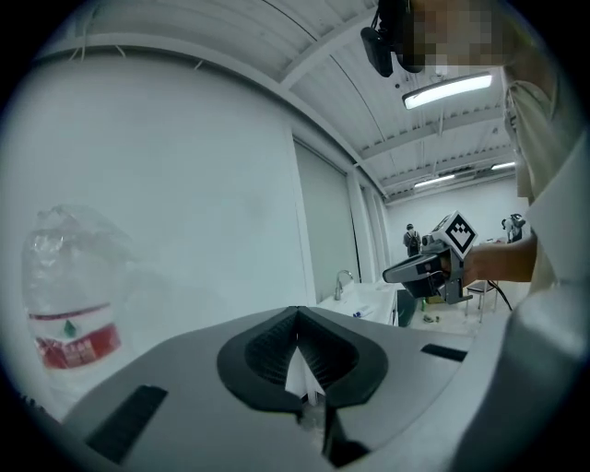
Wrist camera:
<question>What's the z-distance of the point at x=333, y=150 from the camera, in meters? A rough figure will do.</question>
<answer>Around 1.86 m.</answer>
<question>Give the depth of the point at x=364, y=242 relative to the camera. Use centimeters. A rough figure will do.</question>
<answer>Close to 216 cm.</answer>
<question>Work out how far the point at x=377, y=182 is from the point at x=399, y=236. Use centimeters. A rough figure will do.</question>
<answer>The distance is about 222 cm.</answer>
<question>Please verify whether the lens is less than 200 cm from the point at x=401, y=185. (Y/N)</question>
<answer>N</answer>
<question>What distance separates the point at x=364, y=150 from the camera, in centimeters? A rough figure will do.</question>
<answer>I'd say 222 cm.</answer>
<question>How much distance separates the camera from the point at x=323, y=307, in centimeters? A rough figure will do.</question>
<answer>Roughly 98 cm.</answer>
